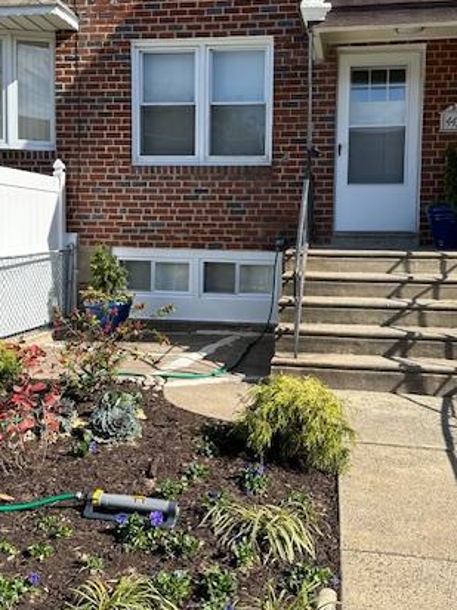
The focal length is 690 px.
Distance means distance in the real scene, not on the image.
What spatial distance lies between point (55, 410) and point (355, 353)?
2.82 meters

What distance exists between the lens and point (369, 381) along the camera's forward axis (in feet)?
19.2

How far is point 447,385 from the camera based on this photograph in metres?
5.75

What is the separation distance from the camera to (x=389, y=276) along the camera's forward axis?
6.79m

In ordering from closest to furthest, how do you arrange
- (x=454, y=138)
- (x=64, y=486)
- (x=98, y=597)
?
(x=98, y=597) < (x=64, y=486) < (x=454, y=138)

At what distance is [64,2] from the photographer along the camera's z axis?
8.85 metres

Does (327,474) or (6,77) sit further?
(6,77)

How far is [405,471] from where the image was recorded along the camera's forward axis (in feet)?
13.8

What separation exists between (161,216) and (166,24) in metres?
2.49

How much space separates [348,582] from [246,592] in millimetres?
476

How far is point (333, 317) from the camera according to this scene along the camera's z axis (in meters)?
6.51

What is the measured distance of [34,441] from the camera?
4.28 m

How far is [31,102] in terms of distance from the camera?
9.22 meters

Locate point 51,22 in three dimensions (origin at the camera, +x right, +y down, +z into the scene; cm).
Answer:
(-226, -358, 855)

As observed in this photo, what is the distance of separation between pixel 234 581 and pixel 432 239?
20.1 feet

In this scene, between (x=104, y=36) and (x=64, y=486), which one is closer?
(x=64, y=486)

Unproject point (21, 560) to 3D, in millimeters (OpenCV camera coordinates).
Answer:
(-879, 1079, 3026)

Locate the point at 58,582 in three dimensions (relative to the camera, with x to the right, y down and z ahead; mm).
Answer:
(-680, 1107, 2857)

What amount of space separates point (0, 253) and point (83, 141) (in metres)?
2.39

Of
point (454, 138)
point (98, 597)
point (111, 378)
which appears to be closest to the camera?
point (98, 597)

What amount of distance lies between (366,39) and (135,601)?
712cm

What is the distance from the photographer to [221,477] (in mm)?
3883
